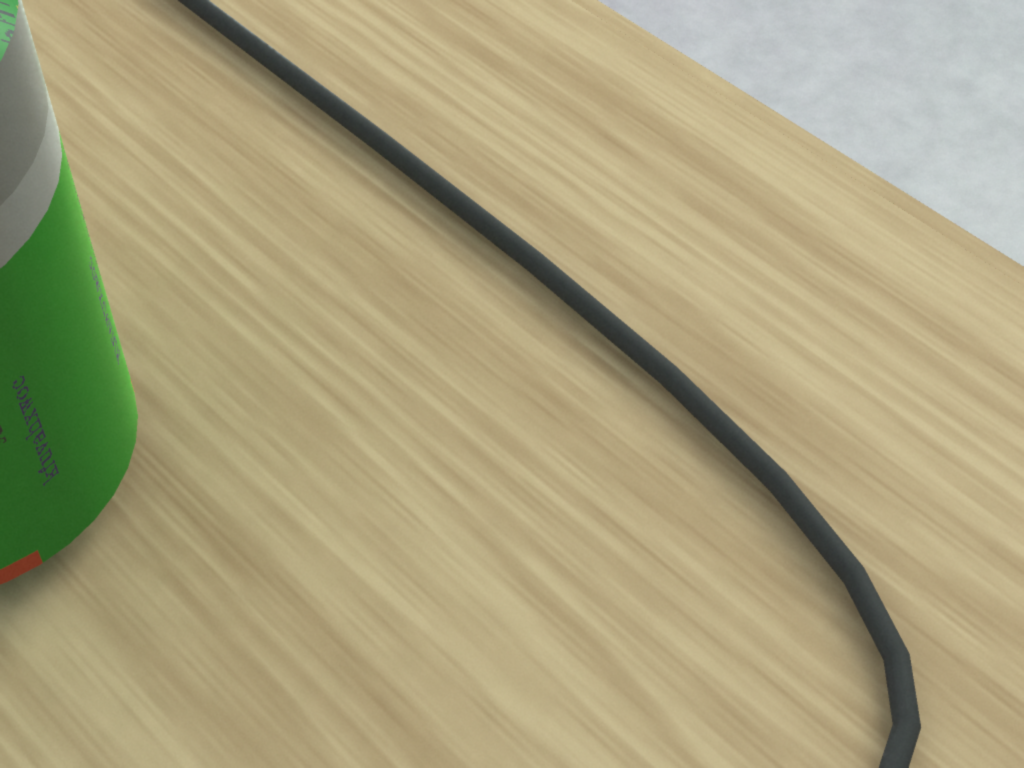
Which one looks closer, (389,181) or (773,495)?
(773,495)

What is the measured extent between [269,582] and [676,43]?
261.2cm

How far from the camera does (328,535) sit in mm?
261

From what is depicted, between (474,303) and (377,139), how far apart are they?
0.044 meters

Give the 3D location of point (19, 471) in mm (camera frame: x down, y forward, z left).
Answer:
(12, 235, 70)

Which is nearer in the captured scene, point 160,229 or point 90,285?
point 90,285

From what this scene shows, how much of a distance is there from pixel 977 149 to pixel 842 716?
2.496 metres

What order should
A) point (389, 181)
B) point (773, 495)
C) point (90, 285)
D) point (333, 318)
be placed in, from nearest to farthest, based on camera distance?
point (90, 285), point (773, 495), point (333, 318), point (389, 181)

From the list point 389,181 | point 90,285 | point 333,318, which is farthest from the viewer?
point 389,181

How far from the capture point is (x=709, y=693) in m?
0.243

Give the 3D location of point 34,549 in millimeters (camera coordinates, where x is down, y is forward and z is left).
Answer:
(25, 248, 71)

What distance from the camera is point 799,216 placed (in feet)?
1.003

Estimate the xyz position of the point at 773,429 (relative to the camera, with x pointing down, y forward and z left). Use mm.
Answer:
(8, 274, -43)

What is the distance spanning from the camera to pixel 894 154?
2.598m

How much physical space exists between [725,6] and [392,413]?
2.673 m

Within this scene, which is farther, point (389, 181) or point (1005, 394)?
point (389, 181)

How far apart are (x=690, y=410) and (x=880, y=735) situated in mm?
63

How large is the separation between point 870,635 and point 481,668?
2.30 inches

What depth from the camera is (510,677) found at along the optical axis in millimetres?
245

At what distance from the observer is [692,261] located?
0.299m

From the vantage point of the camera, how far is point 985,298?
0.292 m

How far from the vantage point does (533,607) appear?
25.2 centimetres

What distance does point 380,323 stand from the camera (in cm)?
29.0
